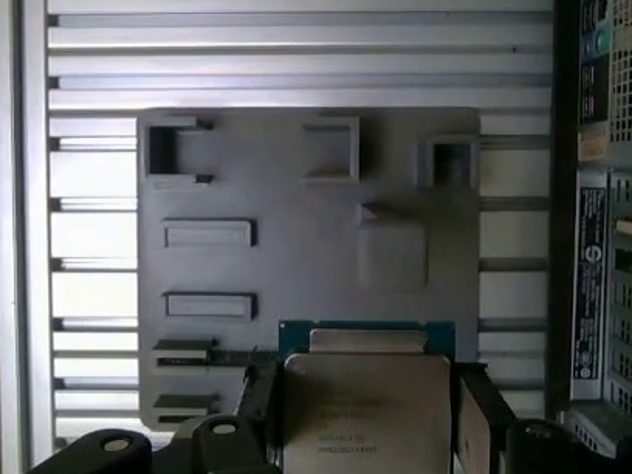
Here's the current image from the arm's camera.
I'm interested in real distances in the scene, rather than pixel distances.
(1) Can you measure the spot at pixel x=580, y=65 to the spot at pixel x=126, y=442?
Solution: 349 mm
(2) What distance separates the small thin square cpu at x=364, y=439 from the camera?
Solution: 159 mm
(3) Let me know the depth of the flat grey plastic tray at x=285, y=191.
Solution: 389 mm
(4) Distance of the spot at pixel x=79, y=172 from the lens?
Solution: 397 mm
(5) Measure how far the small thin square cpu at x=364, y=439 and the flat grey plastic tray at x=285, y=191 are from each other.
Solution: 245 mm
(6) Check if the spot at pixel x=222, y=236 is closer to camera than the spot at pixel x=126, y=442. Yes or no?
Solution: no
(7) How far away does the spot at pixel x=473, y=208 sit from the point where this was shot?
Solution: 390 mm
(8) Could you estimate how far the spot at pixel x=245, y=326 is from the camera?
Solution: 398 mm
